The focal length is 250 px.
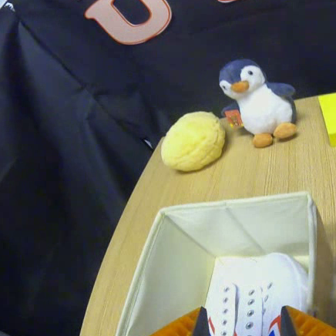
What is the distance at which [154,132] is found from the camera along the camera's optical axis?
3.851 ft

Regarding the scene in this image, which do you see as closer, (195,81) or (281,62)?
(281,62)

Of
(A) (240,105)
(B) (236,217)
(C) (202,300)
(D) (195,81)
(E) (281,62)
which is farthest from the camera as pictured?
(D) (195,81)

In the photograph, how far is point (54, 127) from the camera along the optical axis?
1002 mm

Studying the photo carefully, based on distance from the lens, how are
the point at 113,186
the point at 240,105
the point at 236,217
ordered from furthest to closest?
the point at 113,186
the point at 240,105
the point at 236,217

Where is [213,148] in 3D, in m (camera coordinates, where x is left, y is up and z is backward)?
(-0.106, 0.054, -0.589)

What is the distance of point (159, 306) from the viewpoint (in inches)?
10.48

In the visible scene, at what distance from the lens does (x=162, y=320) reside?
0.261m

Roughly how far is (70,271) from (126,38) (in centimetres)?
103.5

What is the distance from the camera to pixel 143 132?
1.152 m

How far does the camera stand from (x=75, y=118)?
1.035 meters

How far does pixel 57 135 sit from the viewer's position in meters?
1.011

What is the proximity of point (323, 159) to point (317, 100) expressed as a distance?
27.3cm

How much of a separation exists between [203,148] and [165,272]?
360 millimetres

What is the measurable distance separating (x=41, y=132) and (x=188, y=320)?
1067 millimetres

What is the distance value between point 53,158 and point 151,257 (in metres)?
0.871

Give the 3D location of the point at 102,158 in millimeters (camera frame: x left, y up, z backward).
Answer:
(277, 53, -1051)

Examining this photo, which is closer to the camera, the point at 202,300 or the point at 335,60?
the point at 202,300

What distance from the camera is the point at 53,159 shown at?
996 millimetres

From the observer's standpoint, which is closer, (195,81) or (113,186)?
(195,81)

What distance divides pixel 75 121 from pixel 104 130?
0.143 metres

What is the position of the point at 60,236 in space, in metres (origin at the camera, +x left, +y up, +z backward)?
(0.452, -0.285, -0.933)

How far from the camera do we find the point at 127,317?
23.5 cm
